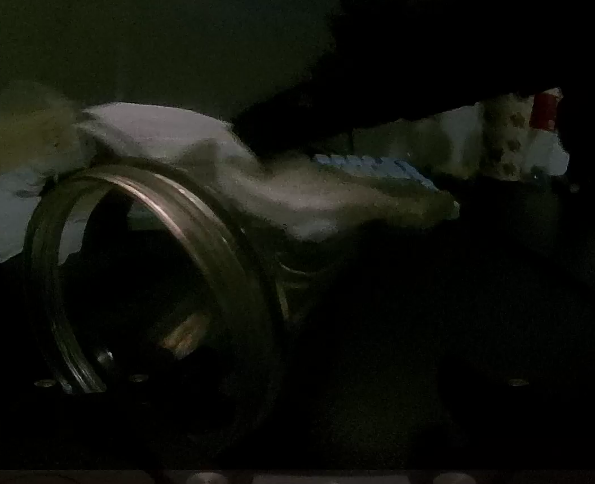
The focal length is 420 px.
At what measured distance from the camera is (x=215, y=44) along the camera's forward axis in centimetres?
63.9

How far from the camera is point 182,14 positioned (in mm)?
612

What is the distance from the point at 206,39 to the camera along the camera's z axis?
2.081 ft

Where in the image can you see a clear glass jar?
[149, 287]

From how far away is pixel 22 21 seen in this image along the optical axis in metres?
0.560

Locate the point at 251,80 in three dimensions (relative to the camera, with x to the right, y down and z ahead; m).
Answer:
(-0.080, -0.264, 0.672)

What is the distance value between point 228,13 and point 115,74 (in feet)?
0.684

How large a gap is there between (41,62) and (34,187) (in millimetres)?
310

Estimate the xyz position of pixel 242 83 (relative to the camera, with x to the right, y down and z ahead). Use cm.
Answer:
(-9.3, -25.8, 67.1)

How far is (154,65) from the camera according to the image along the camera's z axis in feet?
2.088

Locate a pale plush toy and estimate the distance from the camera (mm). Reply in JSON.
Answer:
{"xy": [31, 134], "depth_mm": 459}

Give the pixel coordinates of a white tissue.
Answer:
(277, 191)

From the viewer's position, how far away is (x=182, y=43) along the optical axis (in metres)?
0.630

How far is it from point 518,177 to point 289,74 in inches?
16.12

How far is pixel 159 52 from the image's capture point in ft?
2.066

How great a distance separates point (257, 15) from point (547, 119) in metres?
0.511

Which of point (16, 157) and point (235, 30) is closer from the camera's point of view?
point (16, 157)

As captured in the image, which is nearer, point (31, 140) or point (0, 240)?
point (0, 240)

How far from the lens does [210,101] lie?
26.54 inches

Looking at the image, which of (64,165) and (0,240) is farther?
(64,165)
